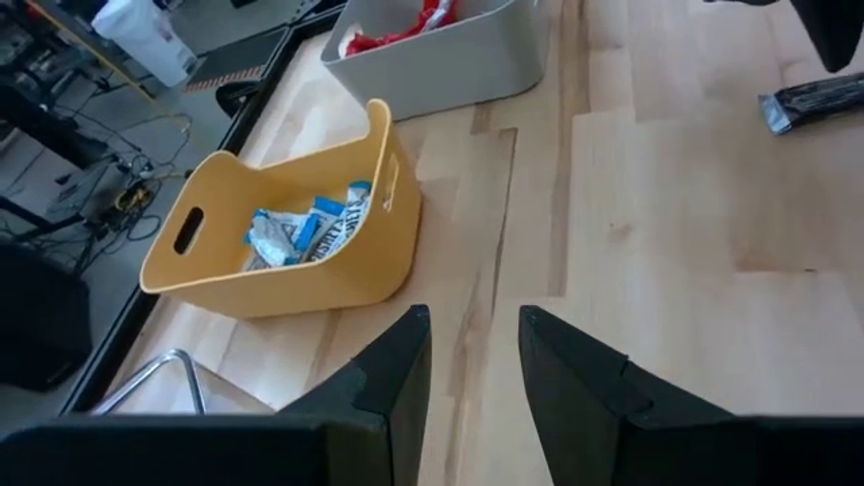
> How should I move, left or right, to get my gripper in line with the orange bin at (199, 255)?
left
> From the tips of the fingers, how far is it to the grey basket at (469, 62)? Report lengths in meters.
~0.298 m
> What is the distance between the camera and the orange bin at (199, 255)? Report lengths in meters.
~0.367 m
